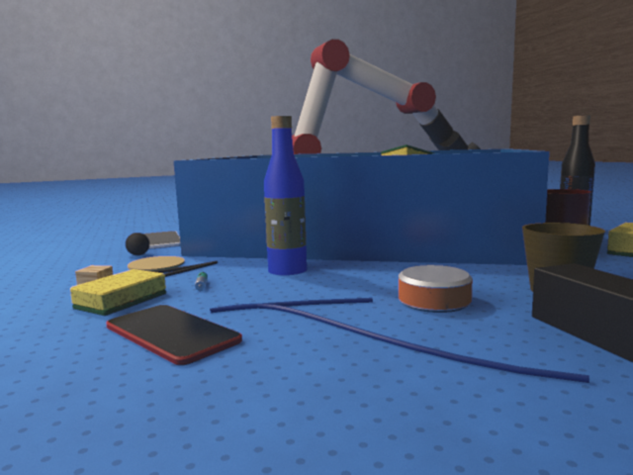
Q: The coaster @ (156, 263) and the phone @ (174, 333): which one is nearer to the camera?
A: the phone
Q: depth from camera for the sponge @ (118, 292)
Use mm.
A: roughly 563 millimetres
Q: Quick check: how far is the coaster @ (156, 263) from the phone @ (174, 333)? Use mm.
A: roughly 342 millimetres
